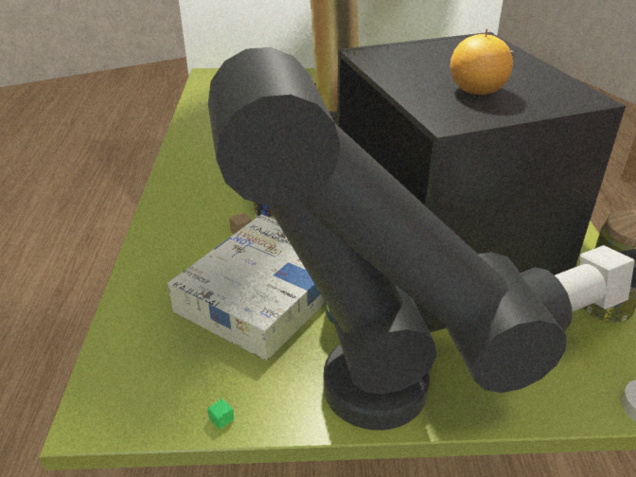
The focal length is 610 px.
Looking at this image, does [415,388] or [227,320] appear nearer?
[415,388]

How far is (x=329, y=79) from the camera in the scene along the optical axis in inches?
42.49

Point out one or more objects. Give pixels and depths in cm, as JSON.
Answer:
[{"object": "box", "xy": [249, 290], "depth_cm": 86.2}, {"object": "cube", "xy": [220, 414], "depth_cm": 73.4}]

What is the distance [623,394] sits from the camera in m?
0.767

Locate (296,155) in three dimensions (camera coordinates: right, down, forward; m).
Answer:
(-0.018, -0.068, 0.507)

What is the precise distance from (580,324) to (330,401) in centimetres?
39.8

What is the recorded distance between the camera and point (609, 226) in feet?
2.698

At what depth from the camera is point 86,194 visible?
279.9 centimetres

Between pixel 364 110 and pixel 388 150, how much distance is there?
94 mm

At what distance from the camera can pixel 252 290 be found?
0.862 m

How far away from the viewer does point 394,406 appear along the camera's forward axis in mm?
724

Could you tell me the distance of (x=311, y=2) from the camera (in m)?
1.010

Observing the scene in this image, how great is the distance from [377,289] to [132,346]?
1.288 feet

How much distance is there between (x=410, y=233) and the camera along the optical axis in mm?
563

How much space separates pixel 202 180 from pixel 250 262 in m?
0.362

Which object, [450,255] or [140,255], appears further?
[140,255]

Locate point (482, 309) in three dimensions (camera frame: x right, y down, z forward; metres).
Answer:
(0.162, 0.071, 0.600)

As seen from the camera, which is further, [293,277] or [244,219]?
[244,219]
